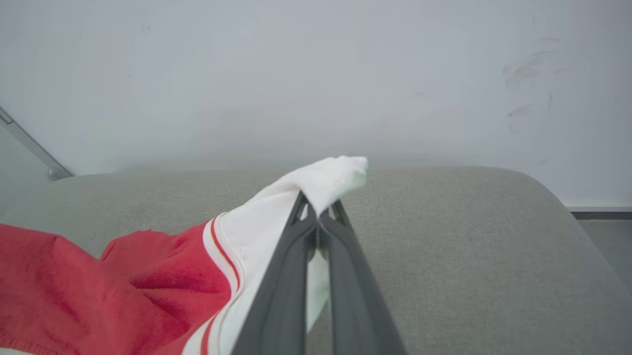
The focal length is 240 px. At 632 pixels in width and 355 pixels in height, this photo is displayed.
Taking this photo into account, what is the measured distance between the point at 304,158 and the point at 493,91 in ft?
1.435

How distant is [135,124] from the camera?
649 mm

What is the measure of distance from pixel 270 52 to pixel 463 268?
0.486 m

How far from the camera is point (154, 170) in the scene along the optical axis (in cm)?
76.8

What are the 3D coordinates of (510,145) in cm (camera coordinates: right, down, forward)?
(44.8, -6.7, 54.0)

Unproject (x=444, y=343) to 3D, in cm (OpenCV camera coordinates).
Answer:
(12.7, 16.7, 23.1)

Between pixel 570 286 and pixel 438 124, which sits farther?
pixel 438 124

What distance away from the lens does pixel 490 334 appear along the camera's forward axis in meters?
0.232

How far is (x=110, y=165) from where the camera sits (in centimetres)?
79.3

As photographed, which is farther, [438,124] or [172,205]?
[438,124]

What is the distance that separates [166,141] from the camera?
674 millimetres

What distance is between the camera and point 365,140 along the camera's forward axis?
0.585 metres

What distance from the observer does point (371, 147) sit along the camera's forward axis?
1.951 feet

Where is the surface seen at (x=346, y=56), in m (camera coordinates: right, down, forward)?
(0.060, -0.229, 0.463)

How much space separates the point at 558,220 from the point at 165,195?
2.095 feet

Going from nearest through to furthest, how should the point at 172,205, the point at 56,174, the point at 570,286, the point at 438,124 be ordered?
the point at 570,286
the point at 172,205
the point at 438,124
the point at 56,174

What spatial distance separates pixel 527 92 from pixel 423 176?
0.288 m

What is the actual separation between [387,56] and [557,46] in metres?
0.294

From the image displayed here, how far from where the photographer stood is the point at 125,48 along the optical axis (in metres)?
0.507

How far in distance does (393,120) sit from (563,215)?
331 mm

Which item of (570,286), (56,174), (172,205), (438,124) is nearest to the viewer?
(570,286)

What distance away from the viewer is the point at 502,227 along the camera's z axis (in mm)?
320

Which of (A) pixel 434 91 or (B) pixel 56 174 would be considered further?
(B) pixel 56 174
